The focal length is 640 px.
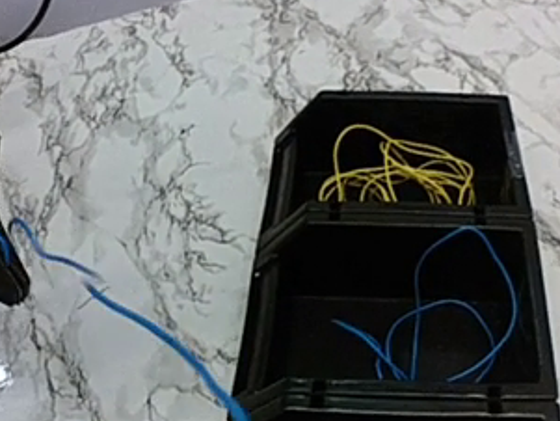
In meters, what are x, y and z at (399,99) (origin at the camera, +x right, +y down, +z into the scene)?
(0.087, -0.081, 0.459)

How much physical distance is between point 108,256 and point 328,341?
18.8 cm

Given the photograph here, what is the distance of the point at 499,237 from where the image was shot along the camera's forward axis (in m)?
0.372

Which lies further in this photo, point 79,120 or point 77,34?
point 77,34

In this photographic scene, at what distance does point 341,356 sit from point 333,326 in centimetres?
2.4

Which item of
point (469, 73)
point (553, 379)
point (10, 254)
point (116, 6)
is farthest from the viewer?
point (116, 6)

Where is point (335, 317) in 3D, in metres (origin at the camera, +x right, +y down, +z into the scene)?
(0.038, 0.072, 0.428)

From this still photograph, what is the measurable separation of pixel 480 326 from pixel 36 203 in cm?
38.2

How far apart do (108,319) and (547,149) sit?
38.5 cm

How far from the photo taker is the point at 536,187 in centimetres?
49.3

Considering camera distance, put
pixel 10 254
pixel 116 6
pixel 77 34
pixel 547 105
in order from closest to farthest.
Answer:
pixel 10 254, pixel 547 105, pixel 77 34, pixel 116 6

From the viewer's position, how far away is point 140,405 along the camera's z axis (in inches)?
15.74

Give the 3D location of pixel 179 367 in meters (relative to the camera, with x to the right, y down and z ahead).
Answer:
(-0.067, 0.105, 0.417)

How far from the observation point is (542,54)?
613mm

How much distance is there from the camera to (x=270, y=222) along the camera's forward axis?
45.1cm

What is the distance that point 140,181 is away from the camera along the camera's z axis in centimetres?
54.0

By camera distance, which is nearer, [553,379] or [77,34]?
[553,379]

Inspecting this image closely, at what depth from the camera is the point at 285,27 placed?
682mm

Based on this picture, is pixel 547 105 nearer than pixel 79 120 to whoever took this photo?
Yes

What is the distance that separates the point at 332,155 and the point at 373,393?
0.219 meters

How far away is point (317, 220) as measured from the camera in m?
0.388

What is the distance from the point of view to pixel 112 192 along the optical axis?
1.756 feet

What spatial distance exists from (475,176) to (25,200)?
381 mm
